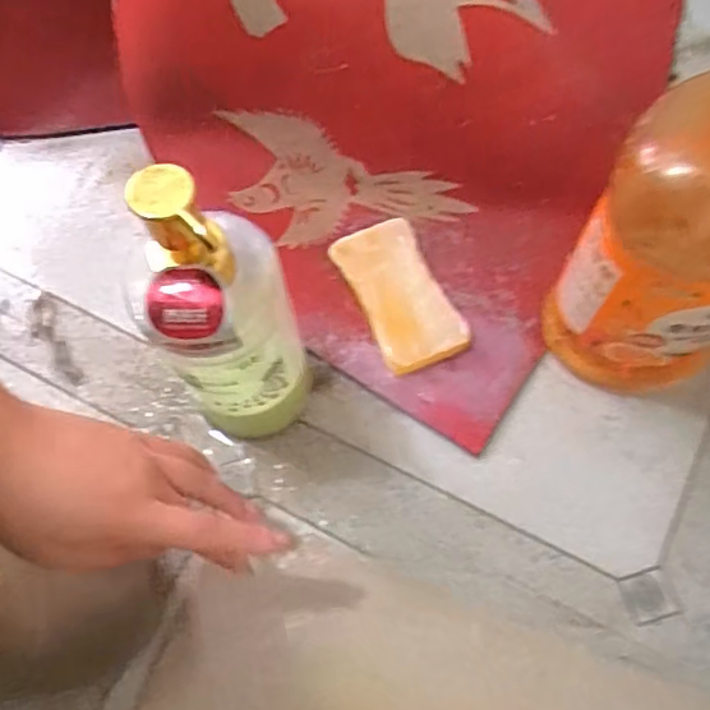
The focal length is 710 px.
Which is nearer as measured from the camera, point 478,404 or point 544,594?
point 544,594

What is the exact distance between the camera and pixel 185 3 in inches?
19.53

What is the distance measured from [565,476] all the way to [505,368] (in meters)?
0.08

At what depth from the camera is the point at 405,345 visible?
1.499 ft

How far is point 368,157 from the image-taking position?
0.51m

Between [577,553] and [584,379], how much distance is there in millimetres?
109

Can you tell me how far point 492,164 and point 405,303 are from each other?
0.12 metres

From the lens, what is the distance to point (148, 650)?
1.310 ft

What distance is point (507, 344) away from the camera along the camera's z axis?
18.36 inches

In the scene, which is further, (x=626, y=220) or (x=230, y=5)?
(x=230, y=5)

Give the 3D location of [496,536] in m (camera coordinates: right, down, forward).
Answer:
(0.084, 0.108, 0.421)

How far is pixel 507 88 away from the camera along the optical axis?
0.48 metres

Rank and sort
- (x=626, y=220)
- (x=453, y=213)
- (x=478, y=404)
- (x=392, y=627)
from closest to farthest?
(x=626, y=220) < (x=392, y=627) < (x=478, y=404) < (x=453, y=213)

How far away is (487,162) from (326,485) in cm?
24.9

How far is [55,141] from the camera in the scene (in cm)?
55.2

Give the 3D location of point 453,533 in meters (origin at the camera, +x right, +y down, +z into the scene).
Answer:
(0.059, 0.106, 0.423)

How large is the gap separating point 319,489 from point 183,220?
0.22 meters

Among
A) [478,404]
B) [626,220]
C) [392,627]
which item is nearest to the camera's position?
[626,220]

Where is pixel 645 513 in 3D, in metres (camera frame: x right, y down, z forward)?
(0.173, 0.094, 0.422)

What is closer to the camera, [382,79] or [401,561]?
[401,561]

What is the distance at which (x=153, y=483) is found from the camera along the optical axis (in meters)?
0.34

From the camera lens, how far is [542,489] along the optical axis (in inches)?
16.85

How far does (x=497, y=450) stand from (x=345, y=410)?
9.8cm
